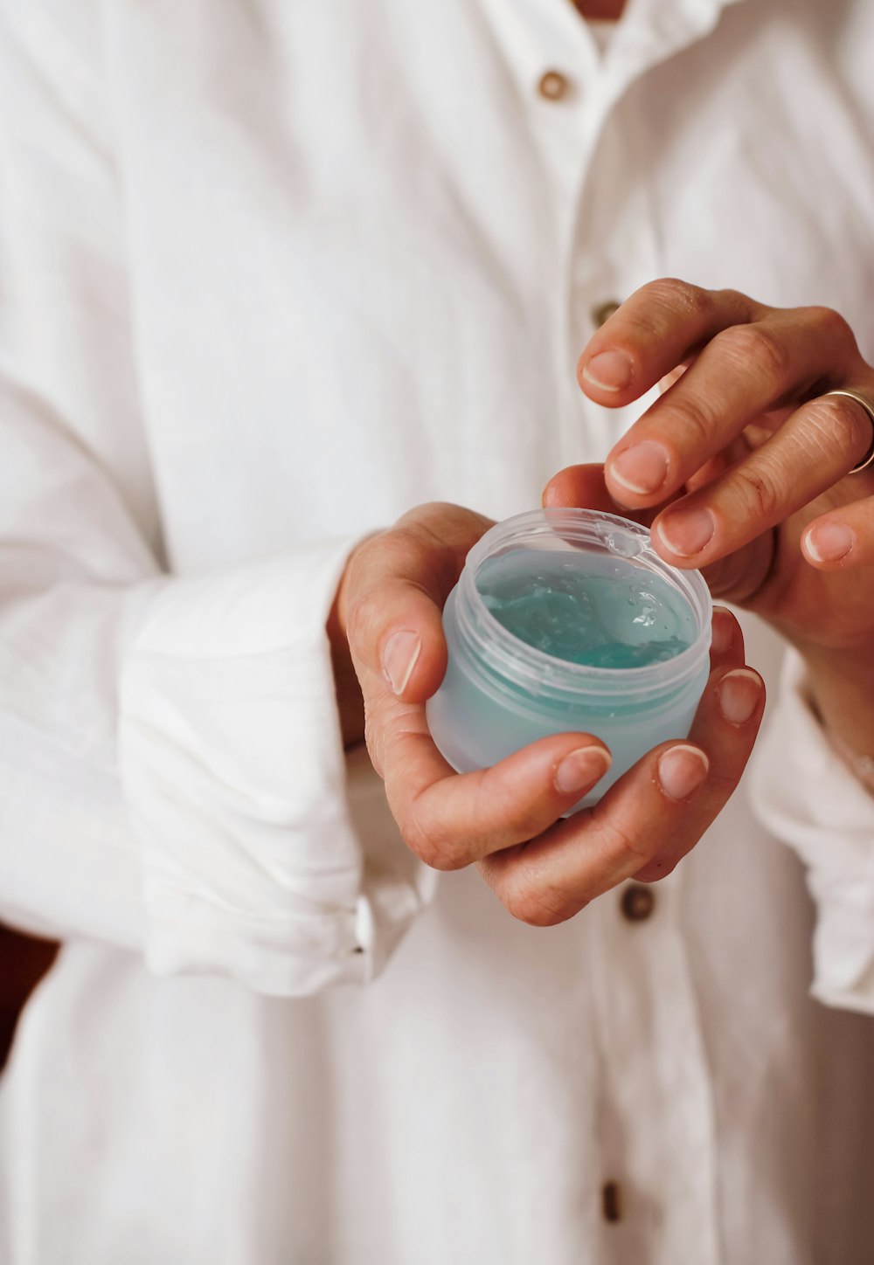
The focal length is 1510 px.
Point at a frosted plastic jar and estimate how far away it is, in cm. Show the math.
Location: (553, 686)
Edge pixels: (429, 716), (707, 590)
Apparent span = √((707 − 429)² + (716 − 590)²) = 305 px
Real span ≈ 7.7 cm
Distance = focal length × real span / apparent span = 1510 × 7.7 / 305 = 38.1 cm
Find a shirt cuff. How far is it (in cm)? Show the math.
Location: (248, 784)
Edge pixels: (218, 575), (282, 991)
Apparent span = √((282 − 218)² + (991 − 575)²) = 421 px
Real span ≈ 13.1 cm
Distance = focal length × real span / apparent span = 1510 × 13.1 / 421 = 47.0 cm
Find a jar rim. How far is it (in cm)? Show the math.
Location: (563, 669)
Edge pixels: (460, 578), (707, 639)
Apparent span = √((707 − 460)² + (639 − 578)²) = 254 px
Real span ≈ 6.4 cm
Distance = focal length × real span / apparent span = 1510 × 6.4 / 254 = 38.0 cm
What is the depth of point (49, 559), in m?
0.549
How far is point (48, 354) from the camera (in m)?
0.556
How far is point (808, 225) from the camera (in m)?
0.585
